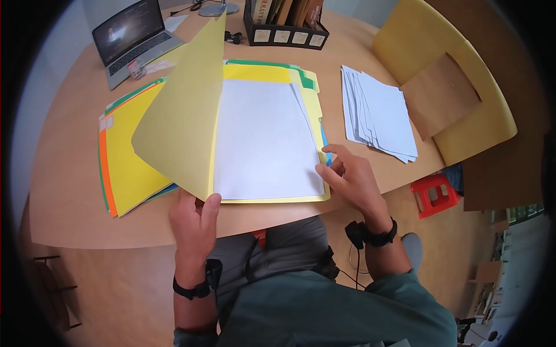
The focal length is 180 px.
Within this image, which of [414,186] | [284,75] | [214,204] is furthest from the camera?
[414,186]

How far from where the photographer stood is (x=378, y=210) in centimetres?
27.9

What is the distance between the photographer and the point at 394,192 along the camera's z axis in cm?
148.8

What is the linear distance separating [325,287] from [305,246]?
181 mm

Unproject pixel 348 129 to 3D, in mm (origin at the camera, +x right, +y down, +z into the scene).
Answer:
(176, -123, 445)

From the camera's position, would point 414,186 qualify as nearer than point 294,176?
No

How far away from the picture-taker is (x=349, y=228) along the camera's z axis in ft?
1.085

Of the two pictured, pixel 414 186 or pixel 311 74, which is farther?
pixel 414 186

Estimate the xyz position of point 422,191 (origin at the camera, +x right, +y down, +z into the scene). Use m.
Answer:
(1.477, 0.166, 1.451)

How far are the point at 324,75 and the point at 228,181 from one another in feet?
1.523

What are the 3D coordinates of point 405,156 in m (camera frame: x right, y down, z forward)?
(0.386, -0.059, 0.465)

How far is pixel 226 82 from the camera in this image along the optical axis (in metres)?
0.377

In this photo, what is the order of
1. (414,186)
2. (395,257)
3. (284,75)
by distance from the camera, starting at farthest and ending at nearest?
(414,186)
(284,75)
(395,257)

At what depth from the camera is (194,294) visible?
0.777 ft

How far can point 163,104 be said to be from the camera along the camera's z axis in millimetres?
295

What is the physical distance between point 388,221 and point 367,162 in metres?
0.121

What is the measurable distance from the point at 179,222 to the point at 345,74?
0.638m

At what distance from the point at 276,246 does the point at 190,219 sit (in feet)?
1.123

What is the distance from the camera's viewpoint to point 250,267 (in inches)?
16.28

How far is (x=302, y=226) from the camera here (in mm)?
550

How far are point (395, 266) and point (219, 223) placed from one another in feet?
1.202

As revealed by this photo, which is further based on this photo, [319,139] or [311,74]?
[311,74]

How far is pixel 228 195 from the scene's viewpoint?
0.298 m
